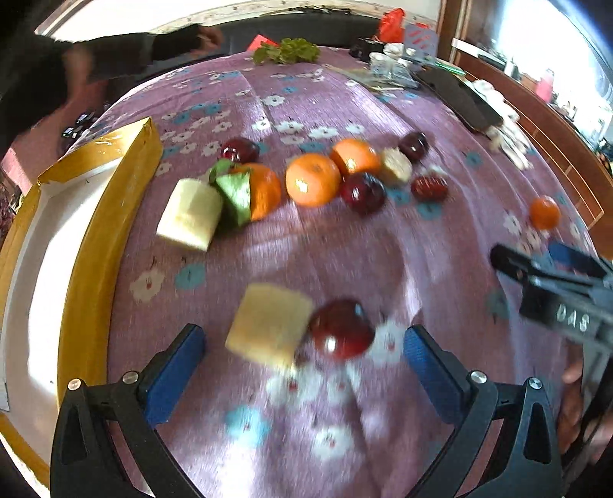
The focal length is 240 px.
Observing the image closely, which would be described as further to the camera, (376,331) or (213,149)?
(213,149)

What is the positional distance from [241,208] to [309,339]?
0.255 ft

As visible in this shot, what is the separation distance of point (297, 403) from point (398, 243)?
0.104 metres

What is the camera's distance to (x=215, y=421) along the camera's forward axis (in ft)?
0.281

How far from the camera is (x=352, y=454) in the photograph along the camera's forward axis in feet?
0.256

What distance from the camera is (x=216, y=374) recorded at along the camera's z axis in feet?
0.321

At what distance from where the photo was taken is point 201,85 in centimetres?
29.3

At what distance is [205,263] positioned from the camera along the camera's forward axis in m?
0.128

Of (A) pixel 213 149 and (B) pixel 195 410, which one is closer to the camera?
(B) pixel 195 410

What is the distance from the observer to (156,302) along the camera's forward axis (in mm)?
115

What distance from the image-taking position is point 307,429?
0.085 meters

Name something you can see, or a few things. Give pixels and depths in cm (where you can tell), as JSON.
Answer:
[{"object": "yellow fruit chunk", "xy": [268, 322], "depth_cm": 8.8}, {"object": "red date", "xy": [429, 187], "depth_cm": 14.5}, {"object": "purple flowered tablecloth", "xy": [345, 245], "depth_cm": 13.4}, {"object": "gold-rimmed open box", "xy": [88, 238]}, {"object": "dark red plum", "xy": [341, 330], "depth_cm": 9.2}, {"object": "pale chunk", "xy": [190, 215], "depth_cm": 10.6}]

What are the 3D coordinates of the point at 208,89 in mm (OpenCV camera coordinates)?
(-149, -263, 275)

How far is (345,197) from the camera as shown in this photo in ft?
0.439

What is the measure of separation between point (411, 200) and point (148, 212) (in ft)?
0.644

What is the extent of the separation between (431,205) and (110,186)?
8.97 inches

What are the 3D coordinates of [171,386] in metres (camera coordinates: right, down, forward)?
(-0.051, 0.050, 0.070)

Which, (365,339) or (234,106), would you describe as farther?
(234,106)
